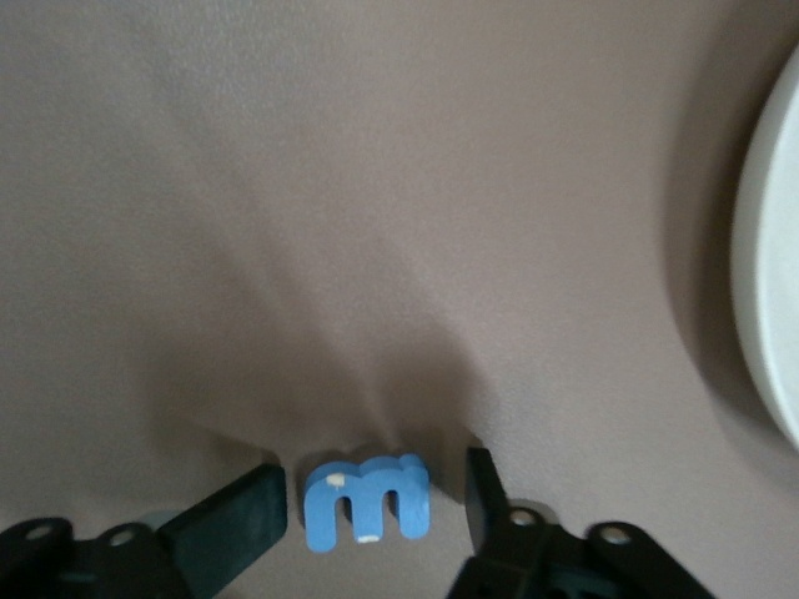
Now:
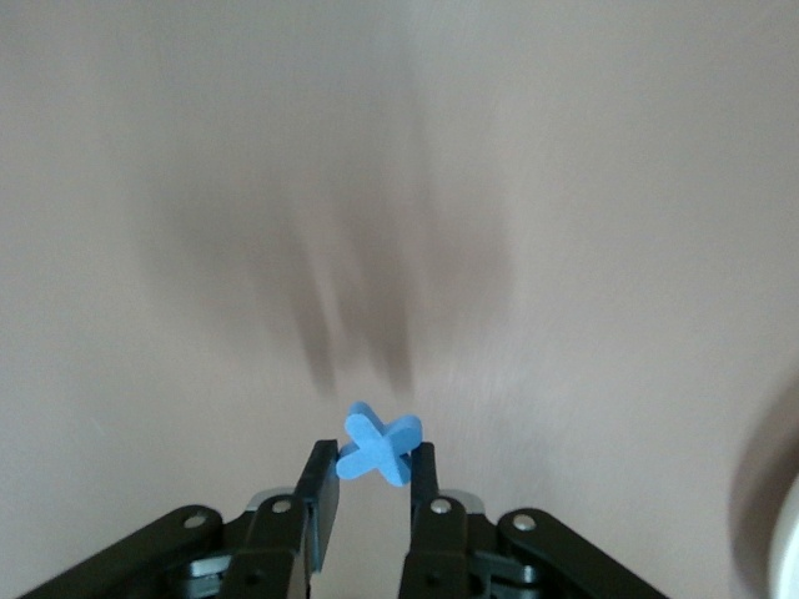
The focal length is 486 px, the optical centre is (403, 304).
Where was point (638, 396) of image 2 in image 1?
[512, 215]
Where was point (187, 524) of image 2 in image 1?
on the gripper
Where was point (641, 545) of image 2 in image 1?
[603, 415]
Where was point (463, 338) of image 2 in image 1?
[240, 223]
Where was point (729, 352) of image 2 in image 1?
[595, 112]
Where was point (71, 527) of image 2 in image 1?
out of view
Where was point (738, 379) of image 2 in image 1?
[621, 145]
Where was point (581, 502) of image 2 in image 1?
[506, 391]
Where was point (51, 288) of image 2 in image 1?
out of view
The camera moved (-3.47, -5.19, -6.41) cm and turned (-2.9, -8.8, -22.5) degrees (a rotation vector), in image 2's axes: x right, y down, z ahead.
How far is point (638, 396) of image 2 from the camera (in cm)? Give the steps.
Same point in image 1: (512, 215)
Lens distortion: small
With the camera's turn undone = (512, 215) rotated by (2.9, 8.8, 22.5) degrees = (626, 251)
Disparity in y = 251 - 396 = -145 px
Pixels from centre = 251 - 304 = -53 px
Depth = (focal length * move down - pixels from centre * move ahead) / disparity = (486 * (-5.19) - (-53) * (-6.41)) / (-145) = (-2522.34 - 339.73) / (-145) = -2862.07 / (-145) = 19.7 cm
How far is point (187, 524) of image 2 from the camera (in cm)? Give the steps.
Same point in image 1: it moves with the camera, so can't triangulate
Depth ~ 10.8 cm
